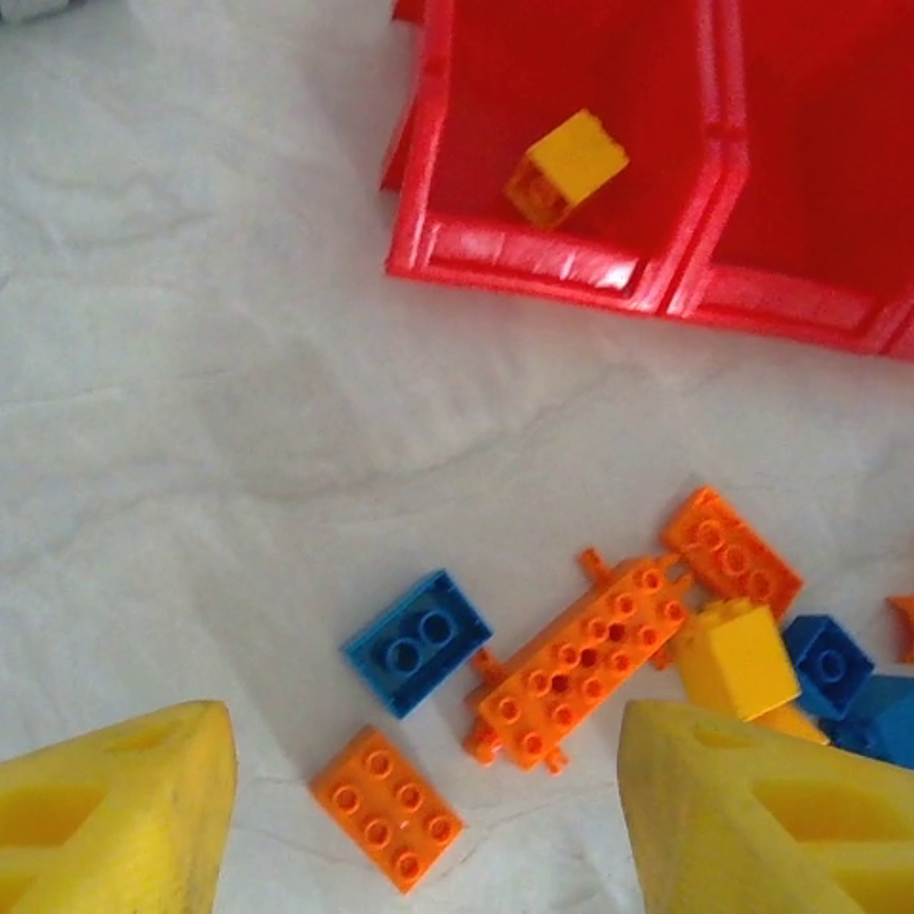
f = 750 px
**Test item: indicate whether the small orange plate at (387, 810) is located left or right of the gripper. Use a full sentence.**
The small orange plate at (387, 810) is positioned to the gripper's left.

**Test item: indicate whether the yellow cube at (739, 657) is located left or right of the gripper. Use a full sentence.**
The yellow cube at (739, 657) is positioned to the gripper's right.

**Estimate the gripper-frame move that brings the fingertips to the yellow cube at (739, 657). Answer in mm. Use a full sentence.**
The TCP reaches the yellow cube at (739, 657) after a tool-frame translation of 128 millimeters right, 129 millimeters down and 164 millimeters forward.

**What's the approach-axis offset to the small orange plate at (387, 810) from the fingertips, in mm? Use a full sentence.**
In the gripper's forward direction, the gap from the tips to the small orange plate at (387, 810) measures 113 millimeters.

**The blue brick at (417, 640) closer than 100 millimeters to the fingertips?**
no

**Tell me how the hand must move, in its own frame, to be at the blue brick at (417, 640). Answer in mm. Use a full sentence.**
In the gripper frame, the offset from the fingertips to the blue brick at (417, 640) is 1 millimeter left, 110 millimeters down and 152 millimeters forward.

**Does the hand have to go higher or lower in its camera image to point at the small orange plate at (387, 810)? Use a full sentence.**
In the camera picture, the jaws need to travel toward the small orange plate at (387, 810) by going down.

